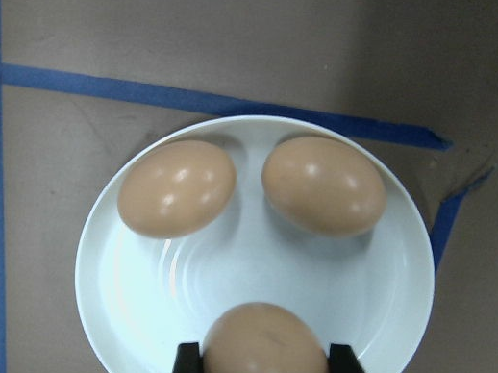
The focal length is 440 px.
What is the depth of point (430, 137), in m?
0.217
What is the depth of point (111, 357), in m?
0.255
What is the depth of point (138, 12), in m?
0.207
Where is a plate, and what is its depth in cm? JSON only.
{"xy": [151, 294], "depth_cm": 24.9}
